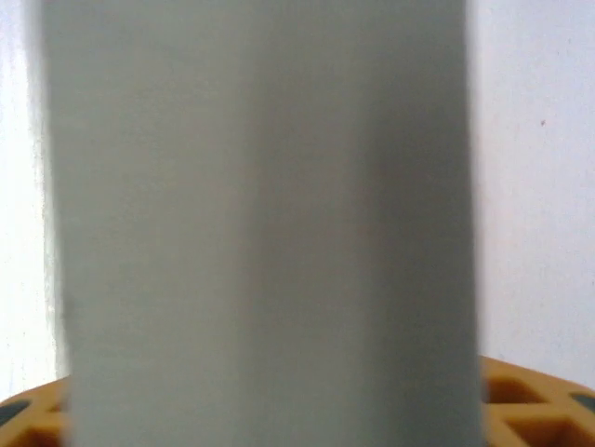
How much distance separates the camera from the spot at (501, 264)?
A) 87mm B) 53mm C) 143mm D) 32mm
C
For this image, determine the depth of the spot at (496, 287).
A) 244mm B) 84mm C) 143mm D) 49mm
C
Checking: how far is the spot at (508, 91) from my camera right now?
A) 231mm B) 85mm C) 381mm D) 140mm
D
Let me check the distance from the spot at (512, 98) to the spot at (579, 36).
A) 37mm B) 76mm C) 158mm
A
